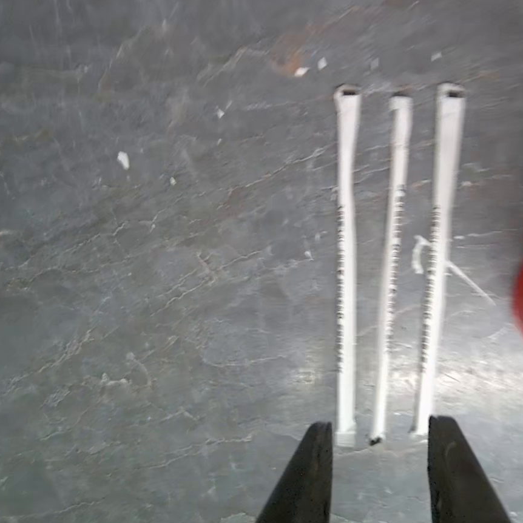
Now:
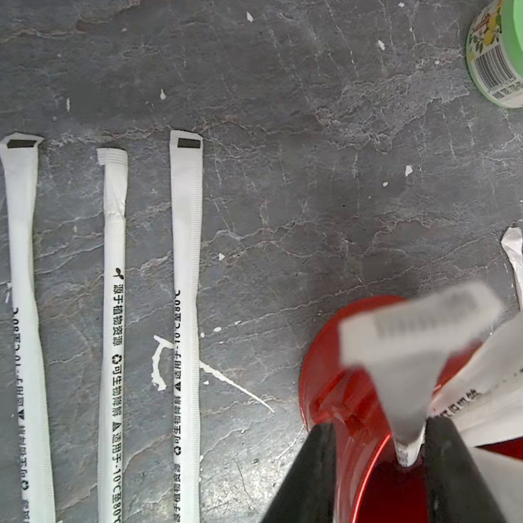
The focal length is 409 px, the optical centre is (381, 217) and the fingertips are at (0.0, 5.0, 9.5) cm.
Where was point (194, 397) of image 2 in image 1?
[442, 282]
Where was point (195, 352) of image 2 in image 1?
[445, 251]
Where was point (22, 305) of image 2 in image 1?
[345, 203]
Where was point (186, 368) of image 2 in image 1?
[439, 261]
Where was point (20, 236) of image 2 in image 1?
[346, 157]
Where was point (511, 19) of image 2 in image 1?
out of view
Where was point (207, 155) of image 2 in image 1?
[465, 103]
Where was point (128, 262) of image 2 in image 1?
[406, 181]
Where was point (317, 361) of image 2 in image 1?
out of view
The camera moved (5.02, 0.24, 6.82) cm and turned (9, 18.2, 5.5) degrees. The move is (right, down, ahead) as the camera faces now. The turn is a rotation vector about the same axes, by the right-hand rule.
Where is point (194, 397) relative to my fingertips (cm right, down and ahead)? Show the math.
Same point in image 1: (442, 282)
Lens distortion: small
Without the rotation = (442, 282) rotated by (-9, -18.2, -5.5) degrees = (320, 351)
Parallax in x = 320 - 194 = 126 px
Pixels from centre = 320 - 381 = -61 px
Depth = (focal length * move right - pixels from centre * move ahead) / parallax = (409 * 5.02 - (-61) * 6.82) / 126 = (2053.18 - (-416.02)) / 126 = 2469.2 / 126 = 19.6 cm
Right of the camera: about -9.0 cm
Down from the camera: about 8.1 cm
Offset = (right, down, depth) - fingertips = (-9.0, 8.1, 19.6) - (0.0, 5.0, 9.5) = (-9.0, 3.1, 10.1) cm
If I closed now, would that point be between the fingertips? no
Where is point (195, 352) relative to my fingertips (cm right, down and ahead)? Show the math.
Same point in image 1: (445, 251)
Lens distortion: small
Without the rotation = (445, 251) rotated by (-9, -18.2, -5.5) degrees = (320, 317)
Parallax in x = 320 - 195 = 125 px
Pixels from centre = 320 - 381 = -61 px
Depth = (focal length * move right - pixels from centre * move ahead) / parallax = (409 * 5.02 - (-61) * 6.82) / 125 = (2053.18 - (-416.02)) / 125 = 2469.2 / 125 = 19.8 cm
Right of the camera: about -9.0 cm
Down from the camera: about 6.1 cm
Offset = (right, down, depth) - fingertips = (-9.0, 6.1, 19.8) - (0.0, 5.0, 9.5) = (-9.0, 1.1, 10.3) cm
If I closed now, would that point be between the fingertips? no
